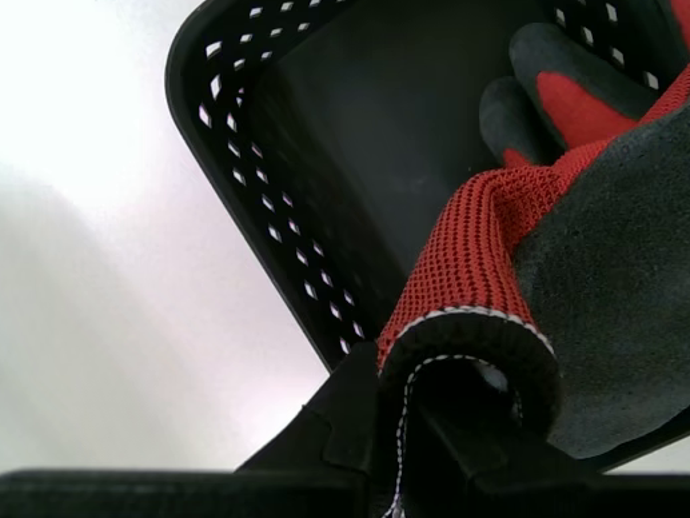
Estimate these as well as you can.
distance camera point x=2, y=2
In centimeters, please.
24.1 cm.
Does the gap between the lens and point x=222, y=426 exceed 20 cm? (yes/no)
Yes.
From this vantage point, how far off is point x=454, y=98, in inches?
8.1 in.
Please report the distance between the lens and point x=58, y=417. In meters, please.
0.272 m.
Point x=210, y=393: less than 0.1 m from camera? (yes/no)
No.
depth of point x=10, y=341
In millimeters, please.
271 mm.
